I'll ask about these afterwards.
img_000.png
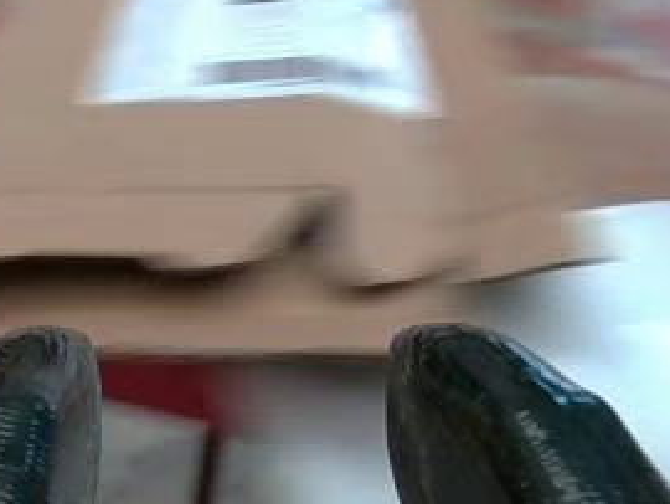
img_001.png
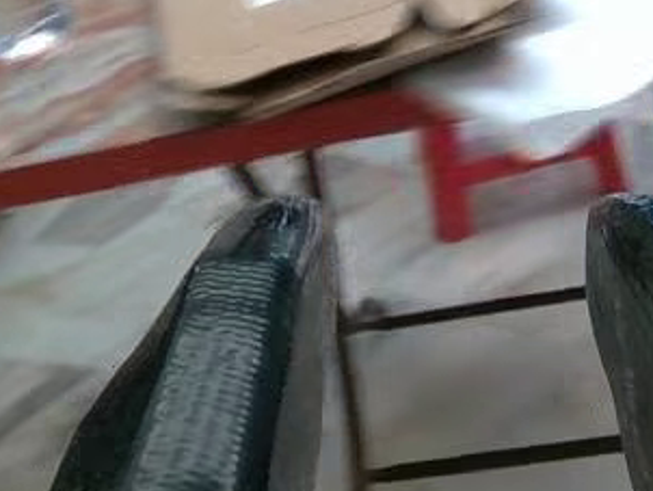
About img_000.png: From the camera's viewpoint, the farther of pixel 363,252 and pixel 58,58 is pixel 58,58.
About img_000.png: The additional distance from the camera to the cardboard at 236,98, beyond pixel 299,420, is 3.5 inches.
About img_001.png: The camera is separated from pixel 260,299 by 2.7 inches.
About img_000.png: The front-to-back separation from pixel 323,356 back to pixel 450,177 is 2.2 inches.
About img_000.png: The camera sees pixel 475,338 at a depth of 3.6 inches.
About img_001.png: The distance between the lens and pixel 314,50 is 13.3 inches.
